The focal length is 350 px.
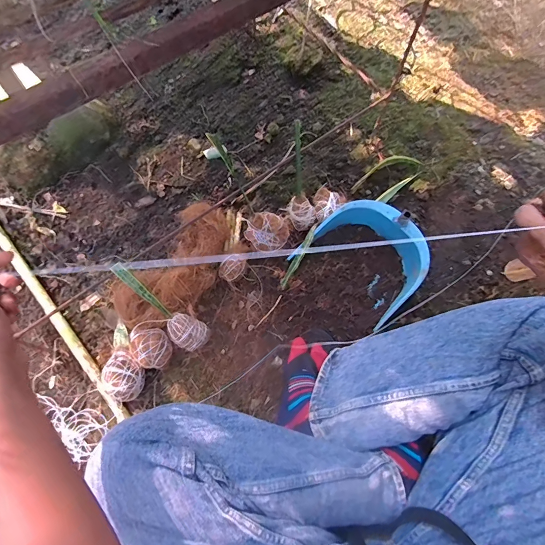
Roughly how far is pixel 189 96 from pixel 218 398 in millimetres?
786

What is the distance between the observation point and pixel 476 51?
1.145 m

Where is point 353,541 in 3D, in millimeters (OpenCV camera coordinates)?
(107, 354, 462)

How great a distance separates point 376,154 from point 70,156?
2.544ft

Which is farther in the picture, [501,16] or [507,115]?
[501,16]

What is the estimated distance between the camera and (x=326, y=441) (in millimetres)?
531

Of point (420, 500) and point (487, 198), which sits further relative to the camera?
point (487, 198)

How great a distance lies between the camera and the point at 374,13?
3.791 feet

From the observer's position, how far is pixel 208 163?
885mm

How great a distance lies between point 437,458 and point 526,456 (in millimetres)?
114

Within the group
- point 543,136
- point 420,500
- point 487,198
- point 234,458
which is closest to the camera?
point 234,458

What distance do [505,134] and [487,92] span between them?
0.170 meters

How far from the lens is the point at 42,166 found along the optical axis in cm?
83.4

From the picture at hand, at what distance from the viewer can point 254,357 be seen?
2.341 ft

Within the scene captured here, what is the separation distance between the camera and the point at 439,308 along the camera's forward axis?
803mm

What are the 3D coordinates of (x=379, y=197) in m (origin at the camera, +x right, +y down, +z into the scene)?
(0.276, -0.194, 0.908)

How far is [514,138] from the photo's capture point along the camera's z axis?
102.0 centimetres

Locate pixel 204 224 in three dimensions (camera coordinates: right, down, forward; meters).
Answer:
(-0.138, -0.098, 0.718)

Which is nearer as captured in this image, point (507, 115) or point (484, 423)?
point (484, 423)

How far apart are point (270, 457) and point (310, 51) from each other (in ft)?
3.397

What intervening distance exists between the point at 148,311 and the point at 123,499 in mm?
345

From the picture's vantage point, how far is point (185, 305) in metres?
0.684

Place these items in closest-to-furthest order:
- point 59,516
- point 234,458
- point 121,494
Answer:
1. point 59,516
2. point 121,494
3. point 234,458
